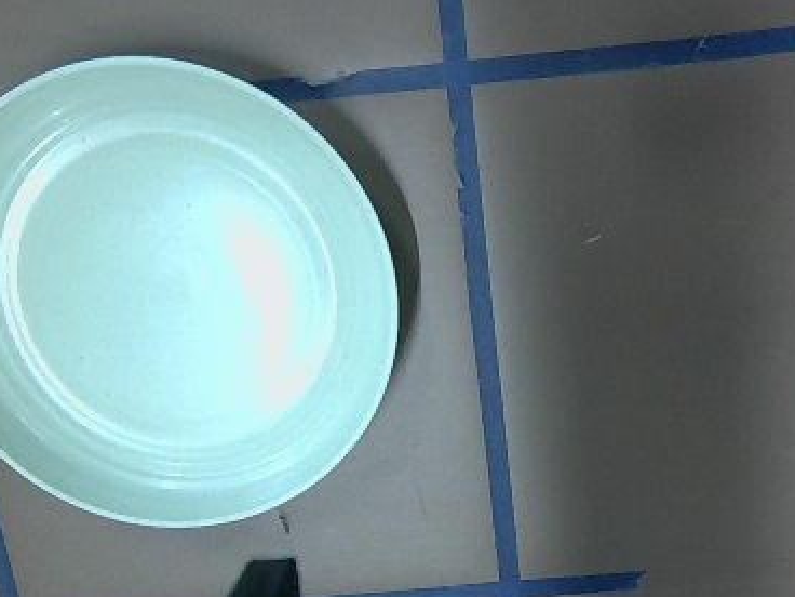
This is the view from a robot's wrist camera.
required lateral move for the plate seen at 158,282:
left
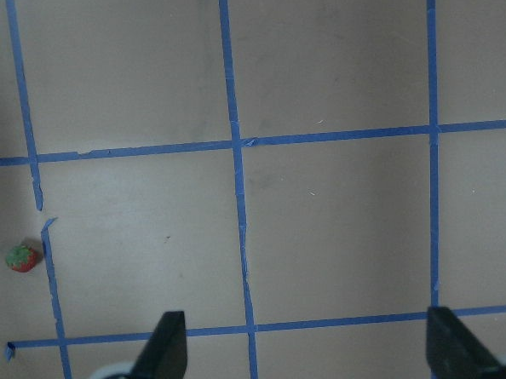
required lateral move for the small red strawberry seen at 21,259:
left
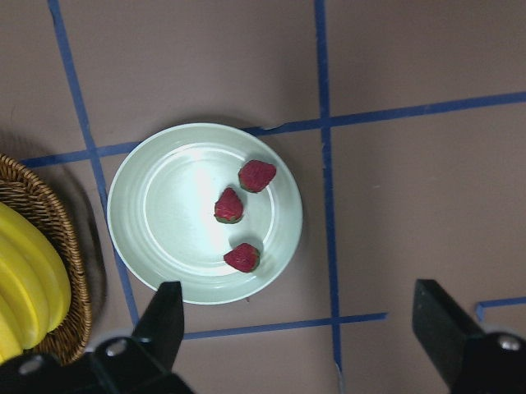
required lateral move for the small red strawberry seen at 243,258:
left
